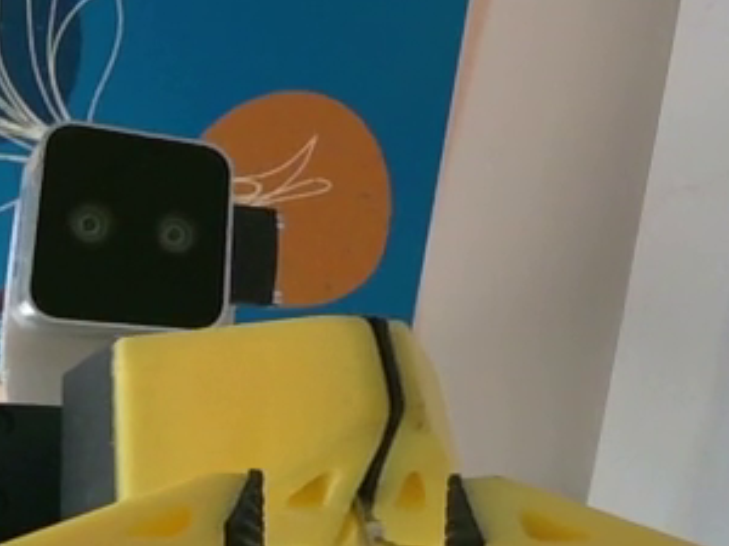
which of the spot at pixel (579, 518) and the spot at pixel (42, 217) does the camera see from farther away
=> From the camera's viewpoint, the farther of the spot at pixel (579, 518) and the spot at pixel (42, 217) is the spot at pixel (42, 217).
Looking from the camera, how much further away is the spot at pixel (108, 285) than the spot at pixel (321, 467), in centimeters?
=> From the viewpoint, the spot at pixel (108, 285) is farther than the spot at pixel (321, 467) by approximately 8 centimeters.
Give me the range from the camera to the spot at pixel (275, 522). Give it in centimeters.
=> The distance from the camera to the spot at pixel (275, 522) comes out to 11 centimeters.
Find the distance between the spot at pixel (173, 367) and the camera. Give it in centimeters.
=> From where the picture was taken, the spot at pixel (173, 367) is about 12 centimeters away.
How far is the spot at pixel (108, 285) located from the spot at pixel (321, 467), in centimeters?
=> The spot at pixel (108, 285) and the spot at pixel (321, 467) are 9 centimeters apart.
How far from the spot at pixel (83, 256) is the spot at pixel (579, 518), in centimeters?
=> The real-world distance between the spot at pixel (579, 518) and the spot at pixel (83, 256) is approximately 13 centimeters.
